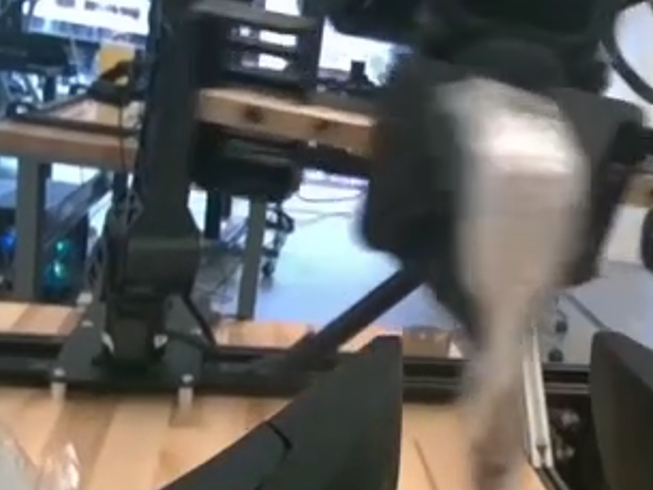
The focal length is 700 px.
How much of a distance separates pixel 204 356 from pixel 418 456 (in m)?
0.23

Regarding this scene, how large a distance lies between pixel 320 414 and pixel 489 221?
8.6 centimetres

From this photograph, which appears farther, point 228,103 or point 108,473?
point 108,473

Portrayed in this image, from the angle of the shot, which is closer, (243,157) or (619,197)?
(619,197)

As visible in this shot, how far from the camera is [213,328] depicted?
798mm

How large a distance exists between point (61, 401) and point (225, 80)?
1.699 ft

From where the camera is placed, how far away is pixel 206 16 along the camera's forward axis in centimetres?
19.7

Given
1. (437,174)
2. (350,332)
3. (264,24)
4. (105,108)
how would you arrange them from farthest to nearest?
(105,108), (350,332), (264,24), (437,174)

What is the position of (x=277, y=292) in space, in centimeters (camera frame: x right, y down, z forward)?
(-20.1, 20.6, 313.1)

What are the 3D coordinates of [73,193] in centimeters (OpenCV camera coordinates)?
(-86.2, -18.1, 258.4)

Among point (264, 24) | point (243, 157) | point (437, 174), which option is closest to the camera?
point (437, 174)

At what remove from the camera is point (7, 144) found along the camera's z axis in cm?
186.1

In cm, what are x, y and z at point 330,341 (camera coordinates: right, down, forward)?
(0.7, 9.4, 69.0)

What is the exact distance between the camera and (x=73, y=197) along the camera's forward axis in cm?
258.2

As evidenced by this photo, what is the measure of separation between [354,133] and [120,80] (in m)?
1.73

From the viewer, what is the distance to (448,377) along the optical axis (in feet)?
2.38

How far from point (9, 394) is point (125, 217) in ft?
0.61

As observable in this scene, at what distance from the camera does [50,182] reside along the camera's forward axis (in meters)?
2.11

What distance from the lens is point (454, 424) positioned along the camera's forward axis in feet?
2.20

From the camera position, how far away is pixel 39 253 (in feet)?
6.80

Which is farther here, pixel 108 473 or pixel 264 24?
pixel 108 473

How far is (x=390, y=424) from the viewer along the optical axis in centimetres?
8.7

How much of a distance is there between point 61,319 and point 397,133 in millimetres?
690
